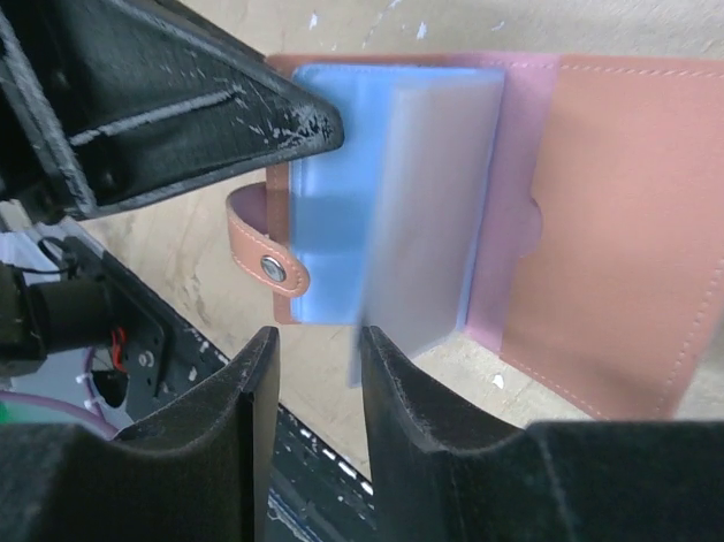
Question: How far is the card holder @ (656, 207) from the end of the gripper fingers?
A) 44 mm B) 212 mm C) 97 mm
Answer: C

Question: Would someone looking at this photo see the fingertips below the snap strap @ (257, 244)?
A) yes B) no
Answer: A

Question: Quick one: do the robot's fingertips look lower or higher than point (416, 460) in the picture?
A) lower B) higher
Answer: B

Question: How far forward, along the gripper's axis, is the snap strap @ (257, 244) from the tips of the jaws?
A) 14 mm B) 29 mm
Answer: B

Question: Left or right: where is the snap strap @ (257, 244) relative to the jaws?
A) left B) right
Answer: A

